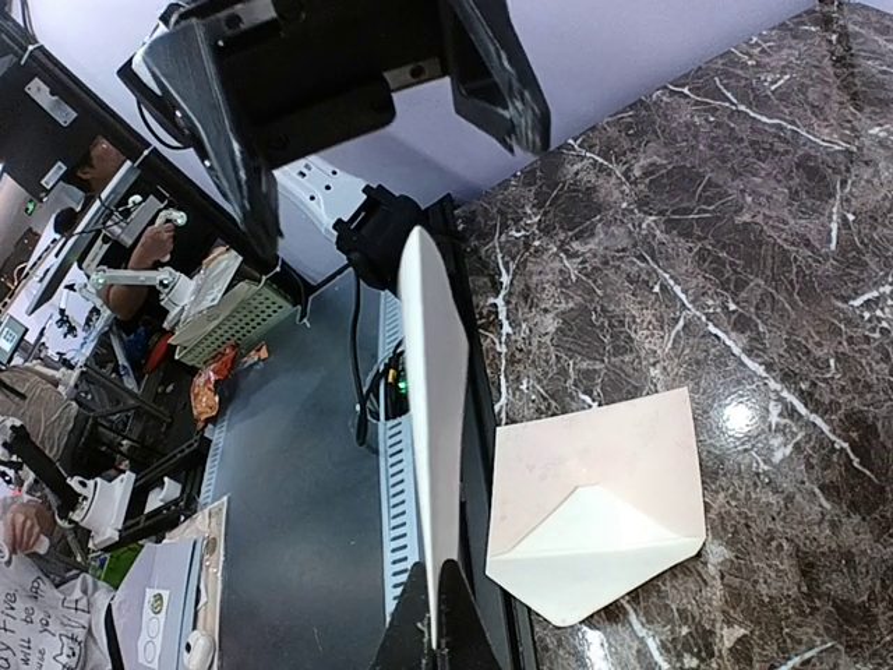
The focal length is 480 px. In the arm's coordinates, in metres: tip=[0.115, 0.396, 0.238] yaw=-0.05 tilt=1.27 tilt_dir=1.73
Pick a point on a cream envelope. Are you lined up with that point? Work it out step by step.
Cream envelope: pixel (596, 487)
Spot straight below the gripper: (647, 637)
Error right in the picture ≈ -0.017 m
Error up in the picture ≈ 0.110 m
Picture right, in the arm's axes = (cos(yaw), sin(yaw)) = (cos(-0.05), sin(-0.05)) = (0.999, -0.050)
Picture up, in the arm's axes = (-sin(yaw), cos(yaw)) = (0.050, 0.999)
Move = error right * picture right + error up * picture up = -0.017 * (0.999, -0.050) + 0.110 * (0.050, 0.999) = (-0.011, 0.111) m
Target = tip + move = (0.115, 0.396) + (-0.011, 0.111) = (0.104, 0.507) m
Distance to move = sqrt((-0.011)^2 + 0.111^2) = 0.112 m
Lined up (within 0.02 m)? 0.112 >= 0.02, so no
